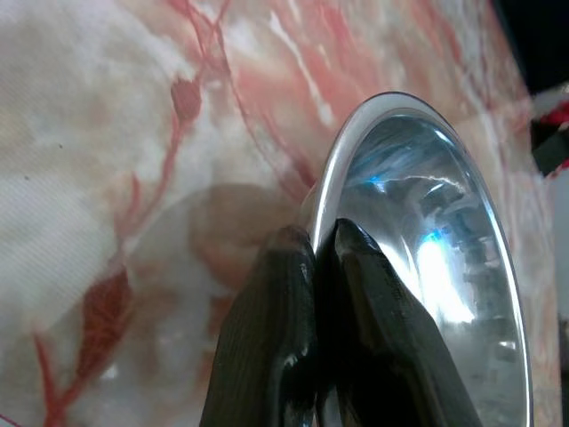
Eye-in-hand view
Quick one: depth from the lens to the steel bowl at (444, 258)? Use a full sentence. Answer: The steel bowl at (444, 258) is at a depth of 208 mm.
